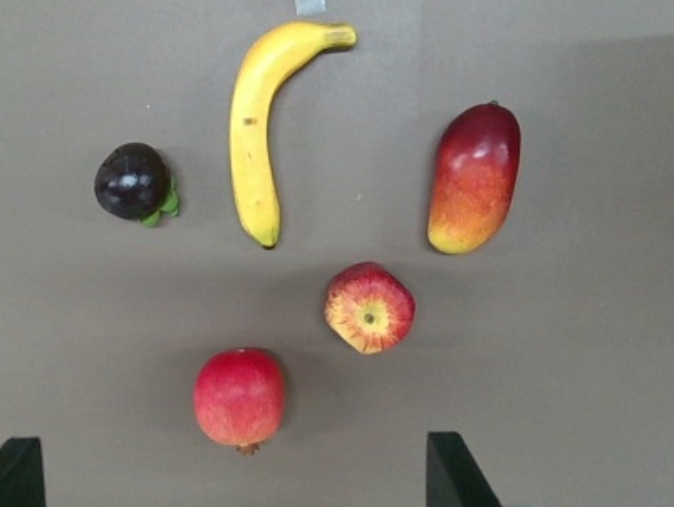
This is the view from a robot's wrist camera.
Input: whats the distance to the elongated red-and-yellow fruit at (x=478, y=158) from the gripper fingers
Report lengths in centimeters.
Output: It measures 37.0cm.
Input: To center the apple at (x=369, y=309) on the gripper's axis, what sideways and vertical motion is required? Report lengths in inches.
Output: Move the gripper 3.1in to the right and 1.9in down.
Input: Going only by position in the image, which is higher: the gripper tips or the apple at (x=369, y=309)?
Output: In the image, the apple at (x=369, y=309) appears higher than the gripper tips.
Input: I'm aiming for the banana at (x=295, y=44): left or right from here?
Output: I'd say right.
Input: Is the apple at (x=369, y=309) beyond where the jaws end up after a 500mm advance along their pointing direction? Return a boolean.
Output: false
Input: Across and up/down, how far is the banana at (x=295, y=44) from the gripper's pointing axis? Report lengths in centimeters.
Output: It's 2.2cm to the right and 15.6cm up.
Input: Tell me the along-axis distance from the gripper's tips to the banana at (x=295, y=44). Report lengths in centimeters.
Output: Estimated 36.0cm.
